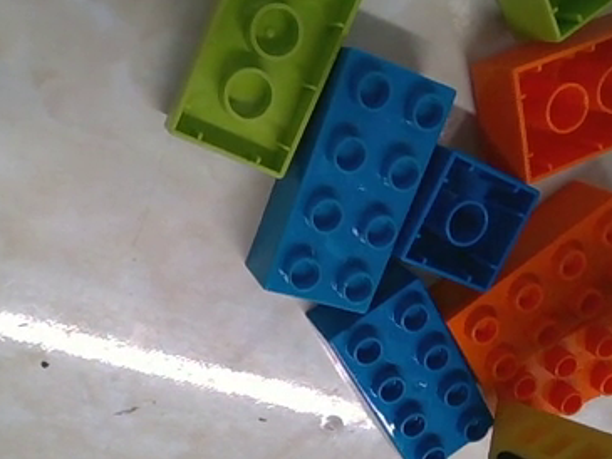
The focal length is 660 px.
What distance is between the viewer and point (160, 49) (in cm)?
16.4

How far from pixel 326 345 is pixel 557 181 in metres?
0.090

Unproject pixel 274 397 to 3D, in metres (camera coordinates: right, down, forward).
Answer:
(-0.010, 0.053, 0.205)

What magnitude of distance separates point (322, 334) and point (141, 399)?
0.057 m

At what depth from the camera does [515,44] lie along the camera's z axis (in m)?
0.193

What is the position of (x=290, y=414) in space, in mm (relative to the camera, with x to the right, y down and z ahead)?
(-5, 59, 209)

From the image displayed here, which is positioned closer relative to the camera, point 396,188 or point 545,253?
point 396,188

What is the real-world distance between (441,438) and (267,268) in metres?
0.084

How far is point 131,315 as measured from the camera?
0.595 ft

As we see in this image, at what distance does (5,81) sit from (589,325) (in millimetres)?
182

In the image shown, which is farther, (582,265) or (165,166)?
(582,265)

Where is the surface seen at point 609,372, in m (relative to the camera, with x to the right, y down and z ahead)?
(0.097, 0.046, 0.216)

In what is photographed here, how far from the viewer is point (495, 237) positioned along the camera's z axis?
0.189m

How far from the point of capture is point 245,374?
0.653ft

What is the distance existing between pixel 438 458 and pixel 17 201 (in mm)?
147

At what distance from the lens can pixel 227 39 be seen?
15.9cm

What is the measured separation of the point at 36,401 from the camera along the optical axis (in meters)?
0.179

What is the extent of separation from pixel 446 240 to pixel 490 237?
1.4 cm

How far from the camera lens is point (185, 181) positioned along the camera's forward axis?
6.92 inches

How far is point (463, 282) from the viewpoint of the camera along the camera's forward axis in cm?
18.6

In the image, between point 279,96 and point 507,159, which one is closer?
point 279,96
